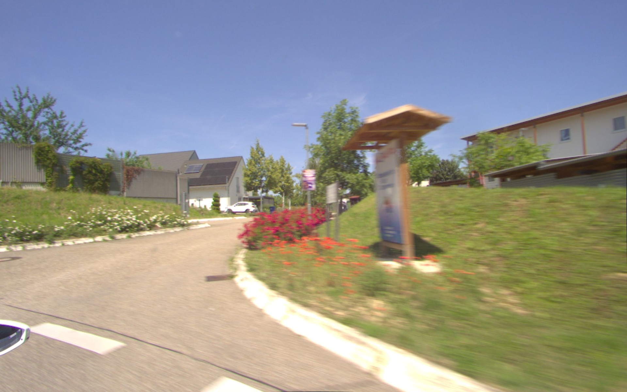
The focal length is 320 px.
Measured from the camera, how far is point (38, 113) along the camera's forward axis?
2772 centimetres

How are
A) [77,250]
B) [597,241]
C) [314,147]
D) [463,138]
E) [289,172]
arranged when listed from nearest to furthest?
1. [597,241]
2. [77,250]
3. [314,147]
4. [463,138]
5. [289,172]

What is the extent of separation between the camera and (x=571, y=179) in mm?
9963

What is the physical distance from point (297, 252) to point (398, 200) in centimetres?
213

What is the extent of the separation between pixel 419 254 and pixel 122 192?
2846 centimetres

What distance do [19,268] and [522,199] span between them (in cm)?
1080

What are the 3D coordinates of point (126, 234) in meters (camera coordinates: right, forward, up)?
(-7.64, 13.08, -1.27)

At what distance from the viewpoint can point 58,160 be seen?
24115 millimetres

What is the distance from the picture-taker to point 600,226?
4.66 metres

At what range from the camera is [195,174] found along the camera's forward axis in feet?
162

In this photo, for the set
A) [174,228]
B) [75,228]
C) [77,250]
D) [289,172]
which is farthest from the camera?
[289,172]

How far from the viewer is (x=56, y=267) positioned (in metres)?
7.23

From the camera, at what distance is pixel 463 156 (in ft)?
51.1

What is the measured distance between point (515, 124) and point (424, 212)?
96.8 ft

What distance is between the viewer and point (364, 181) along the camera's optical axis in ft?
61.8

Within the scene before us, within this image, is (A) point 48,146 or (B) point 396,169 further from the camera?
(A) point 48,146

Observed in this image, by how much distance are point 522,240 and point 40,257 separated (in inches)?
432

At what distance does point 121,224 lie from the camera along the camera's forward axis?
43.8ft

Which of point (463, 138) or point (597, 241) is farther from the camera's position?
point (463, 138)

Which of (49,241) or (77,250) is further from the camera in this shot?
(49,241)

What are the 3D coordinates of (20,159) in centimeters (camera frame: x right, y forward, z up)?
(-2112, 2309, 295)

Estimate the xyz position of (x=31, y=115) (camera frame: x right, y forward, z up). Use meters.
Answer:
(-24.15, 27.46, 7.09)

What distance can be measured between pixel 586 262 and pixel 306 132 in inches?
446
